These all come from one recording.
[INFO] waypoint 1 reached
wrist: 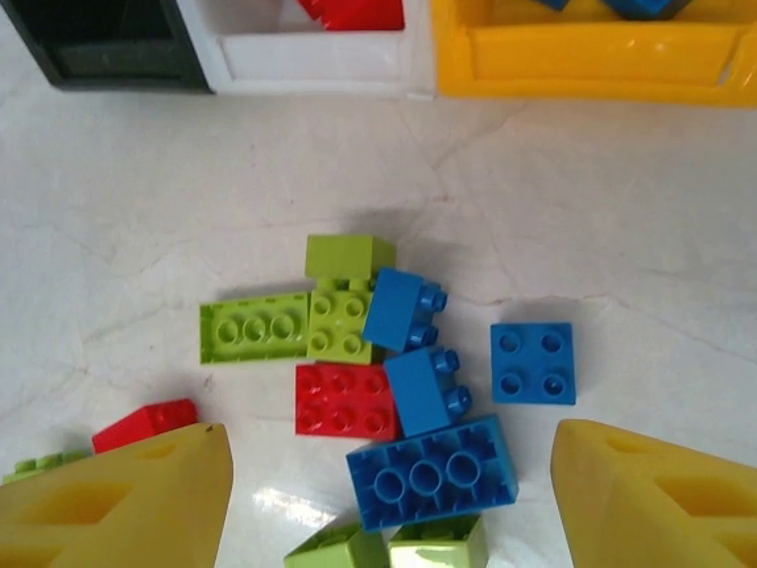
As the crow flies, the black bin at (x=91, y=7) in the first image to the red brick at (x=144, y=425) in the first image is twenty-five centimetres.
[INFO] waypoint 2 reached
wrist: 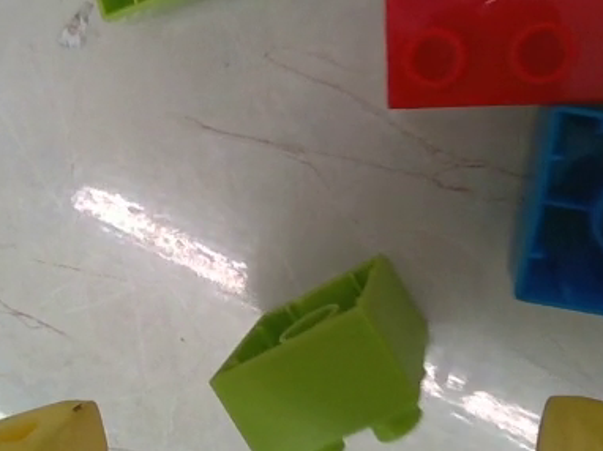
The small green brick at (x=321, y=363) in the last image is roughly four centimetres across.
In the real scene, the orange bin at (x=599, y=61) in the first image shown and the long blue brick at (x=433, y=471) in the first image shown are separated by seventeen centimetres, point to point.
